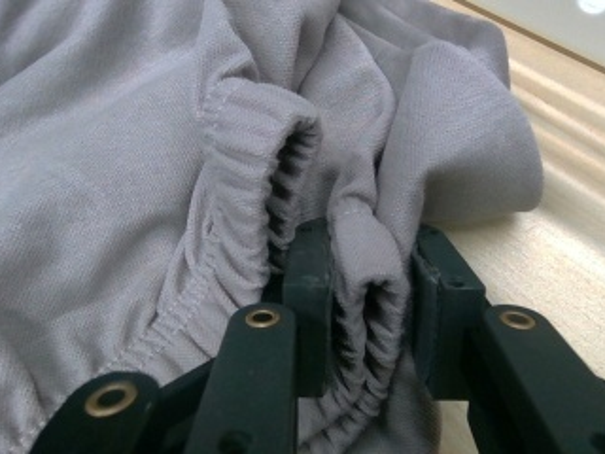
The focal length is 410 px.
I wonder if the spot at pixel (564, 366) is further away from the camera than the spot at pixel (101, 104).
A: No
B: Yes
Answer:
A
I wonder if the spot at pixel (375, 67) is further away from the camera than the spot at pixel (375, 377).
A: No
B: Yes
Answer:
B
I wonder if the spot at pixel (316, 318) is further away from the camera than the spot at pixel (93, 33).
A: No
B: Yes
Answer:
A
